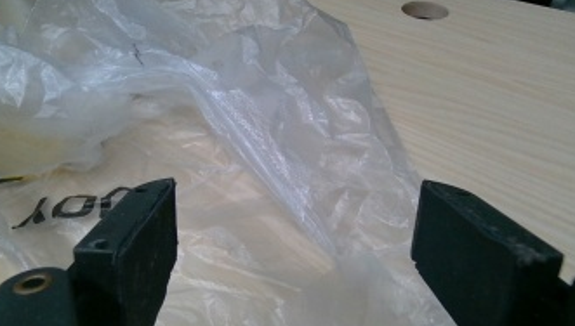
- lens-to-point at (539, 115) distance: 12 inches.
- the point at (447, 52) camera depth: 14 inches.
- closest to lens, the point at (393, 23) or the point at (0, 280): The point at (0, 280).
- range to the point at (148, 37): 9 inches.
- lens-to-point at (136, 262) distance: 3 inches.
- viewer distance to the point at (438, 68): 13 inches.
